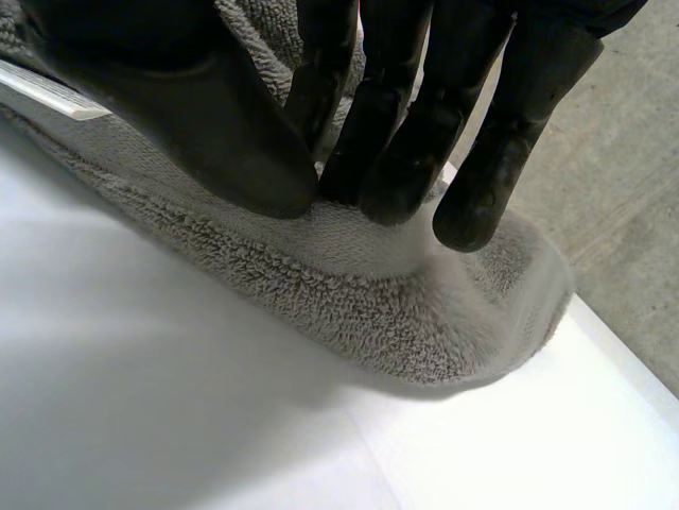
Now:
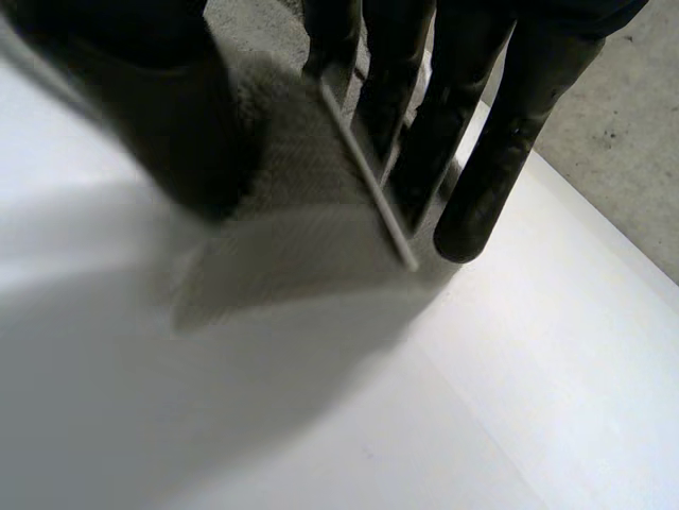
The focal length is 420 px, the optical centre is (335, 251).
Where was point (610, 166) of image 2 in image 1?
out of view
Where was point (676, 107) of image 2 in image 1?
out of view
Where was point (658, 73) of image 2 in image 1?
out of view
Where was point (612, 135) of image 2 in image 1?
out of view
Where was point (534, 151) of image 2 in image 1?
[643, 364]
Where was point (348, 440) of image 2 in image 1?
out of view
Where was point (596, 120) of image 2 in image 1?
out of view
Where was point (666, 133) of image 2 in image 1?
out of view
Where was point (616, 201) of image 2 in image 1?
out of view
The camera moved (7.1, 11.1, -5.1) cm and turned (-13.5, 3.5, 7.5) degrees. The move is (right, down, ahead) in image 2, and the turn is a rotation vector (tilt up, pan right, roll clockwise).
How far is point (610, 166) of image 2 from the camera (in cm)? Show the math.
Same point in image 1: out of view, so can't triangulate
Depth: about 55.6 cm
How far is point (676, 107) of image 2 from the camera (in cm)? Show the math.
Same point in image 1: out of view, so can't triangulate
Depth: about 50.5 cm
